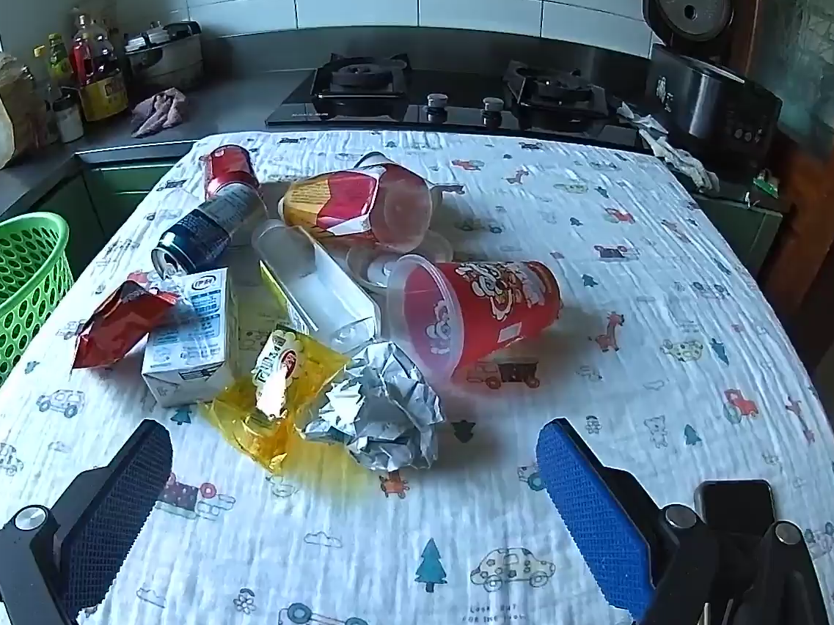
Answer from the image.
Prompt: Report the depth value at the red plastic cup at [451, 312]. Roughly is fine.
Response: approximately 27 cm

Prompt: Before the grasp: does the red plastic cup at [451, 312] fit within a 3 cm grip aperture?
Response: no

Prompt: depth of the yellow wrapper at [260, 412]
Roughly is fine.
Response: approximately 26 cm

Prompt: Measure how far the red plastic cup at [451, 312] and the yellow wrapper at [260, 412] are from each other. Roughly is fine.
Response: approximately 13 cm

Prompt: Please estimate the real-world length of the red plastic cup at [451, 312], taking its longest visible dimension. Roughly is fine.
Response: approximately 13 cm

